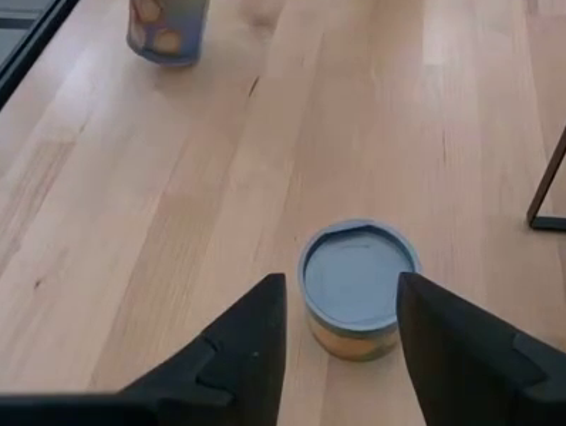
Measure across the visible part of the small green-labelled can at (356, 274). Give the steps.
Actual size ≈ 8.0 cm
Endpoints: (333, 355), (372, 222)
Apparent size = sqrt((372 - 333)^2 + (355 - 222)^2) = 139 px
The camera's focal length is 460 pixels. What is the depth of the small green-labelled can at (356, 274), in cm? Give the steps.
Distance = focal length * actual size / apparent size = 460 * 8.0 / 139 = 26.5 cm
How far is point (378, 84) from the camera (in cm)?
40.0
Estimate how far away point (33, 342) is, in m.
0.299
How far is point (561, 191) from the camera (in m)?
0.329
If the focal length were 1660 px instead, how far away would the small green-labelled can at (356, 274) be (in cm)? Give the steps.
Distance = focal length * actual size / apparent size = 1660 * 8.0 / 139 = 95.5 cm
